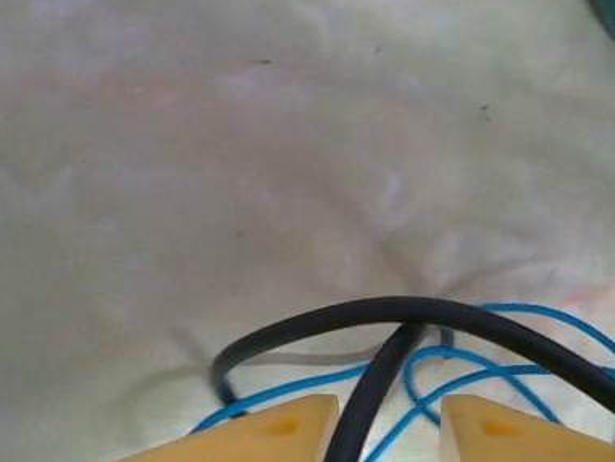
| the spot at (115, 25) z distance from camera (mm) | 105 |
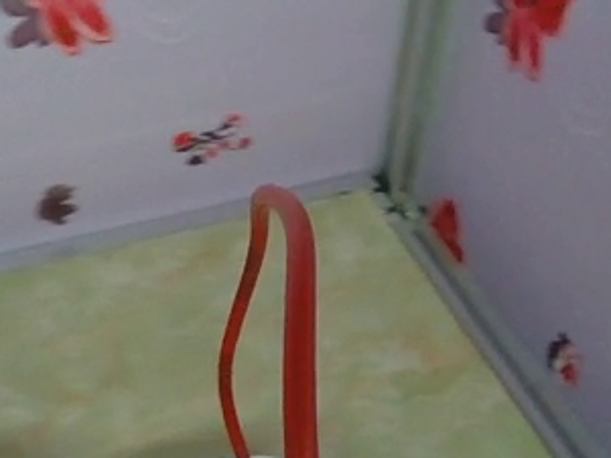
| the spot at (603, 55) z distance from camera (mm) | 503 |
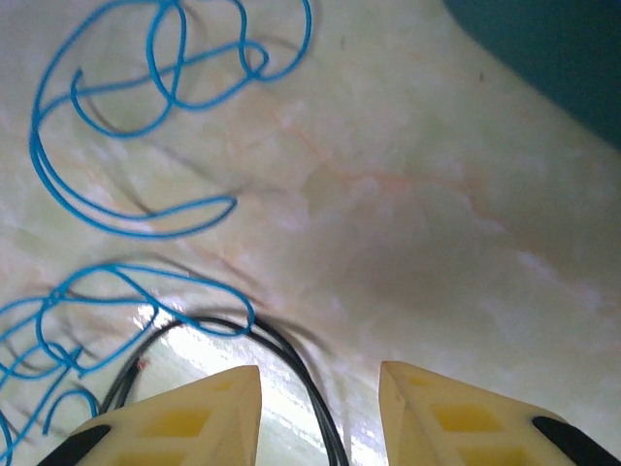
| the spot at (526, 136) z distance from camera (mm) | 137 |
